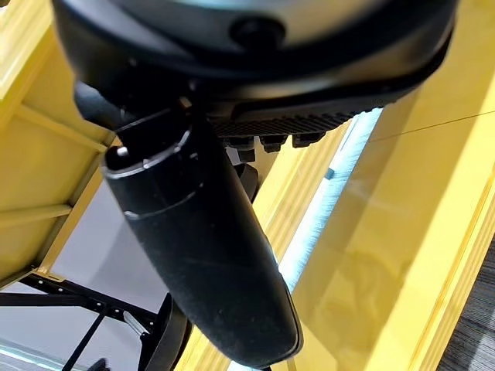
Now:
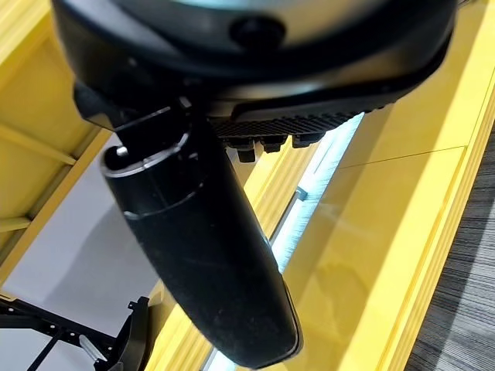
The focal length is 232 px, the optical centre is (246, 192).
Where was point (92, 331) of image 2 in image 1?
[135, 307]
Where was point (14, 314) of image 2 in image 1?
[63, 294]
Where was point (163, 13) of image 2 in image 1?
on the gripper
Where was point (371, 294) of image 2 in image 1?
[410, 270]
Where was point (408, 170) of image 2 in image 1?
[451, 138]
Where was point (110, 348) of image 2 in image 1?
[152, 323]
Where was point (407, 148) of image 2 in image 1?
[448, 114]
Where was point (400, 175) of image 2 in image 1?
[441, 144]
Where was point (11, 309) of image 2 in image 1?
[60, 289]
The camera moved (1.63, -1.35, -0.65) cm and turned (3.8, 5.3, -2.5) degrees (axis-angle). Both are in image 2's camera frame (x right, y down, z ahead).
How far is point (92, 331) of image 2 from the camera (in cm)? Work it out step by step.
Same point in image 1: (135, 307)
Lens distortion: small
Without the rotation = (135, 307) rotated by (-3.8, -5.3, 2.5) degrees = (97, 328)
Shift in x = 97 − 92 = 5 px, too small to triangulate
Depth ≈ 67.4 cm
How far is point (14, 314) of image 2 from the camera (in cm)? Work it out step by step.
Same point in image 1: (63, 294)
Lens distortion: too large to triangulate
Depth ≈ 59.3 cm
